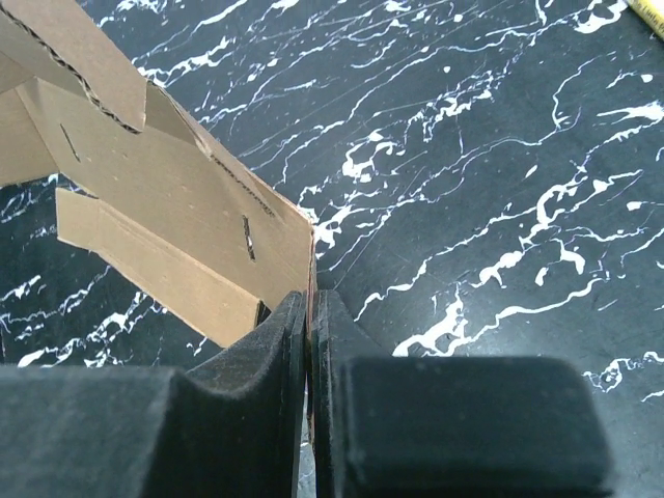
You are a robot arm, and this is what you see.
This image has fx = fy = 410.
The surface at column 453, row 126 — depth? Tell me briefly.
283 millimetres from the camera.
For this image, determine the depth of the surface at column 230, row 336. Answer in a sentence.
The surface at column 230, row 336 sits about 273 millimetres away.
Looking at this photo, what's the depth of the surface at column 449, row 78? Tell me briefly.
297 millimetres.
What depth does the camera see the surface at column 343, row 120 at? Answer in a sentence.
It's roughly 309 millimetres from the lens.
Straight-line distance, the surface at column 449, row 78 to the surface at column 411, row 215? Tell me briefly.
Roughly 111 millimetres.
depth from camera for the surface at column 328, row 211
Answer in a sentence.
The camera is 288 millimetres from the surface at column 328, row 211.
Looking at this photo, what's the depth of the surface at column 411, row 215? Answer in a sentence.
The depth is 270 millimetres.
